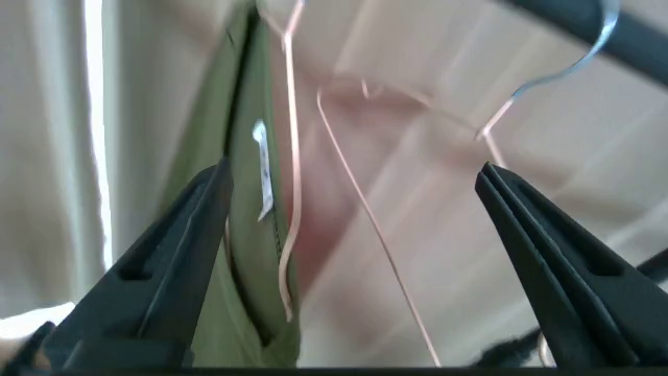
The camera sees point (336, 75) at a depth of 39 centimetres.
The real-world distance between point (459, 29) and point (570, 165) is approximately 30 centimetres.
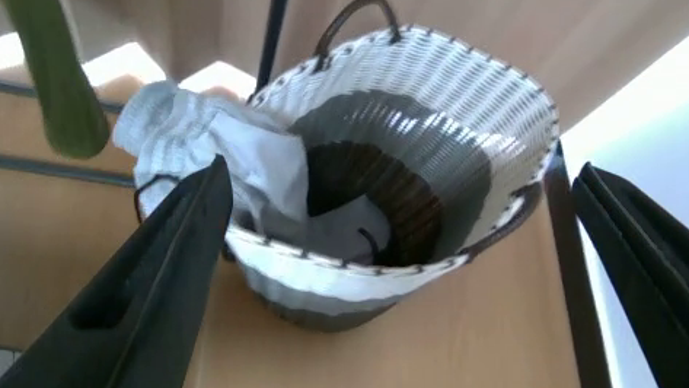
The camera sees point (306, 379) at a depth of 85 centimetres.
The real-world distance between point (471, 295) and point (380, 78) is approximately 51 centimetres.
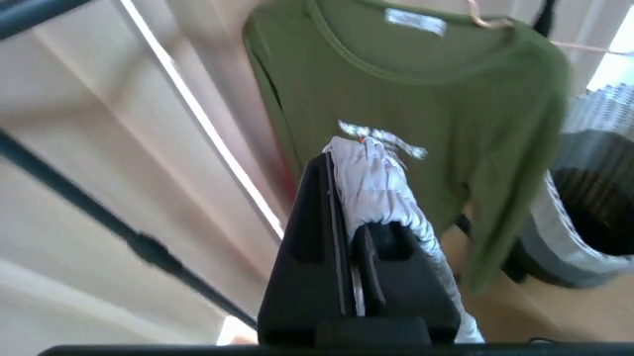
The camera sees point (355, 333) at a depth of 6 centimetres.
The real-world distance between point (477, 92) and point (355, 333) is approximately 38 centimetres.
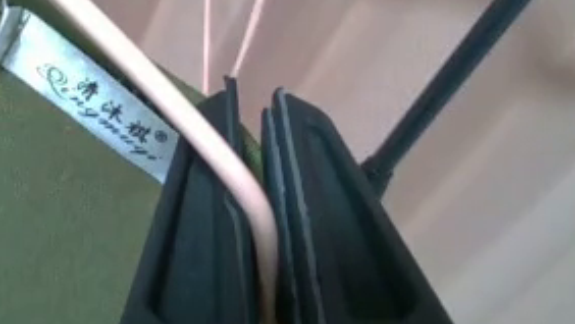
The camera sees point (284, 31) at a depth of 72 centimetres.
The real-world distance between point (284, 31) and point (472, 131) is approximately 24 centimetres.
